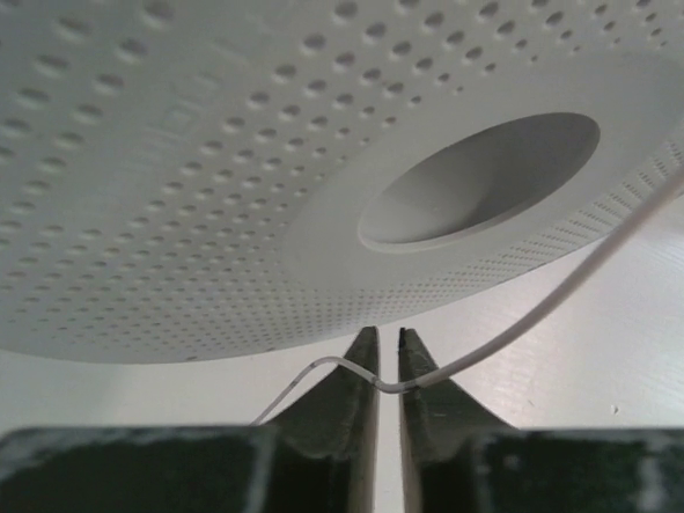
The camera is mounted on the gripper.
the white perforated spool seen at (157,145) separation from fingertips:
10.2 centimetres
